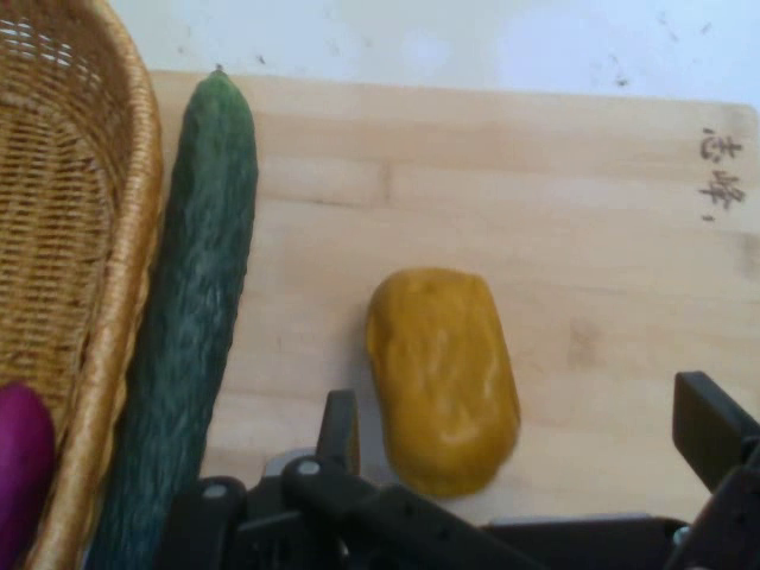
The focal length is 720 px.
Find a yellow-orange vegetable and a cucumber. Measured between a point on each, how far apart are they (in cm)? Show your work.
Yellow-orange vegetable: at (441, 375), depth ≈ 27.5 cm
Cucumber: at (188, 343), depth ≈ 29.0 cm
Offset across the image ≈ 10.1 cm
Depth offset = 29.0 − 27.5 = 1.5 cm
Distance = √(offset across the image² + depth offset²) = √(10.1² + 1.5²) = 10.2 cm
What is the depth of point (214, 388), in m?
0.301
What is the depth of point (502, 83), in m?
0.373
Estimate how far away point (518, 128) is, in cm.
36.1
